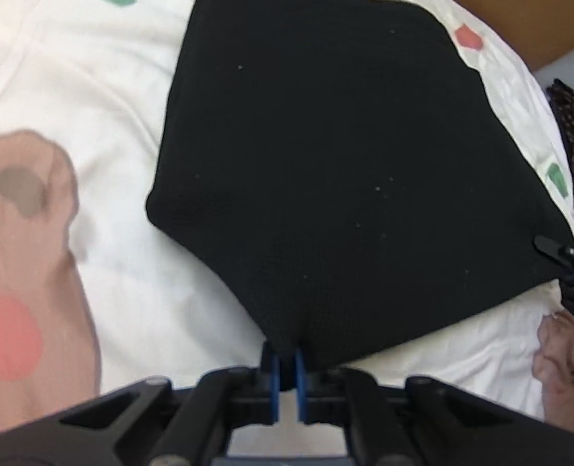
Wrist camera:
[request] What's the camera depth reading for the spot at pixel x=504, y=108?
[reply] 420mm
[request] Which sits further from the lens, the spot at pixel x=347, y=153 or the spot at pixel x=559, y=112?
[reply] the spot at pixel x=559, y=112
[request] what is distance of the spot at pixel x=488, y=304 to the camera
[reply] 238mm
[request] Roughly how far is the spot at pixel x=488, y=304 from the spot at pixel x=167, y=100 in the actual scene?
[reply] 241mm
[request] What's the depth to the spot at pixel x=118, y=262?
[reply] 167mm
[request] the depth at the spot at pixel x=556, y=404?
[reply] 247mm
[request] Is the spot at pixel x=167, y=100 out past 500mm from the camera? Return a boolean.
[reply] false
